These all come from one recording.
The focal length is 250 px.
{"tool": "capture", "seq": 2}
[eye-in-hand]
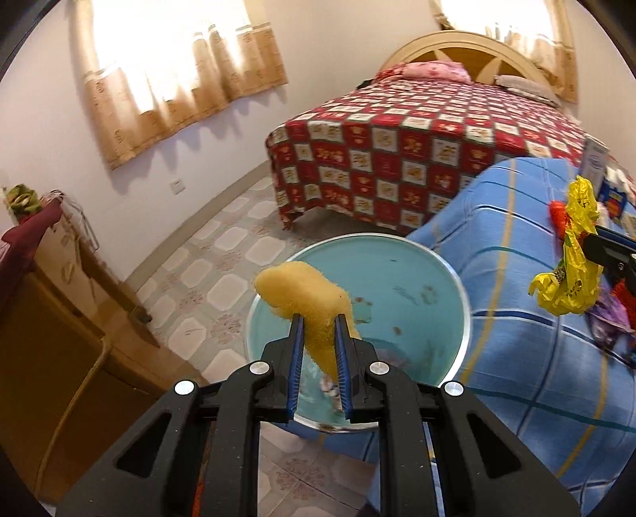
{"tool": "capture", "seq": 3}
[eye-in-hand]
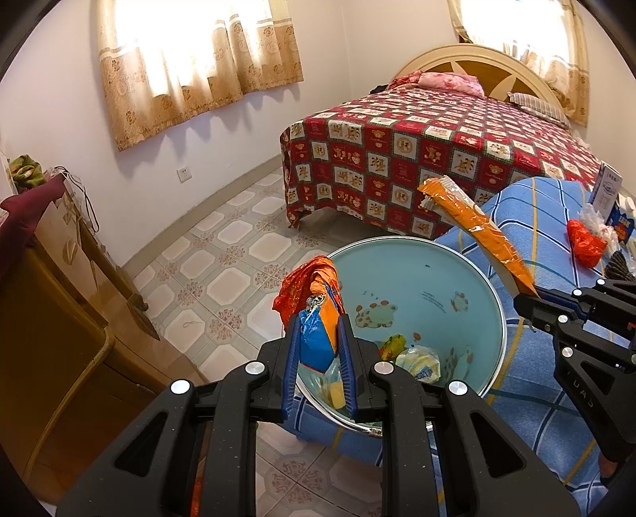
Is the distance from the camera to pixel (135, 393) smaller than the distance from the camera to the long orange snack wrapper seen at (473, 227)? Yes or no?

no

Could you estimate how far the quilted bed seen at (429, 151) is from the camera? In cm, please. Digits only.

63.7

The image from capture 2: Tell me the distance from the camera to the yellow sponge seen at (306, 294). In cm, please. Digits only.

11.8

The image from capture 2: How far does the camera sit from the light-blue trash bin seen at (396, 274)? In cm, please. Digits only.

30.3

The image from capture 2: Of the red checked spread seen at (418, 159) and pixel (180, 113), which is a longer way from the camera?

pixel (180, 113)

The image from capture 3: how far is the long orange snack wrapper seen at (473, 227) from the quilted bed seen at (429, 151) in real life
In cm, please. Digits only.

62.1

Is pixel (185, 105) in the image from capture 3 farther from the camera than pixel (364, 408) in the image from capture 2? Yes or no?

yes

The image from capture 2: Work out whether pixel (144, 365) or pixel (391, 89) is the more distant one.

pixel (391, 89)

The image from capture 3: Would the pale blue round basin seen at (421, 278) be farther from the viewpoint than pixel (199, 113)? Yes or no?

no

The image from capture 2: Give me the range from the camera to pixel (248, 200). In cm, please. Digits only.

167.6

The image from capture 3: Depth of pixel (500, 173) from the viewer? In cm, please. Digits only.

52.9

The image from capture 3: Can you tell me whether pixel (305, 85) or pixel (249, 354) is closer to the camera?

pixel (249, 354)

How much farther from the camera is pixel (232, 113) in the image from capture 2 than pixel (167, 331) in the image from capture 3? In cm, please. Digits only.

55.0

